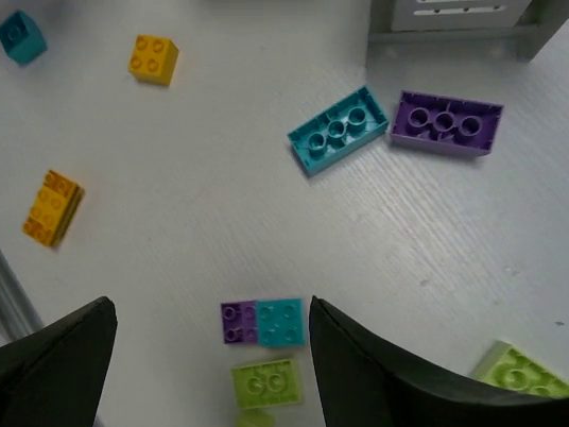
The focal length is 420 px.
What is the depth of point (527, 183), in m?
0.276
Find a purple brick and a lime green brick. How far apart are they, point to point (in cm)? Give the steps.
Purple brick: at (449, 126), depth ~ 28.1 cm
Lime green brick: at (263, 385), depth ~ 30.6 cm
Offset in the image plane ~ 22.1 cm
Depth offset = 30.6 - 28.1 = 2.5 cm
Distance = sqrt(offset in the image plane**2 + depth offset**2) = sqrt(22.1**2 + 2.5**2) = 22.2 cm
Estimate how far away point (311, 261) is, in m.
0.317
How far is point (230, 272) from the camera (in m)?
0.335
